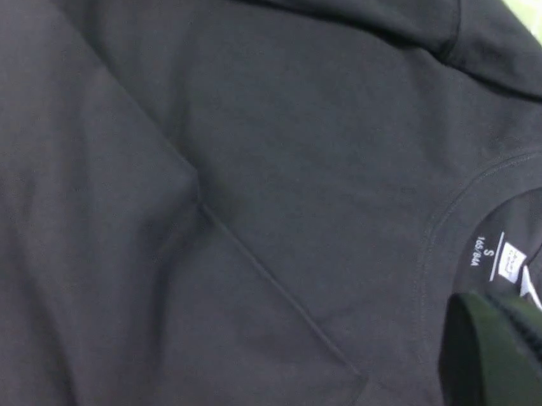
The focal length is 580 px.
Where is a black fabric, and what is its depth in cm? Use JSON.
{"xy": [201, 141], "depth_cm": 30.7}
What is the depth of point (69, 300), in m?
0.268
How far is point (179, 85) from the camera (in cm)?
31.0
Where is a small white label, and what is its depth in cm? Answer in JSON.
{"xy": [511, 257], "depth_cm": 35.0}
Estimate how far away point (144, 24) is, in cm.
31.0
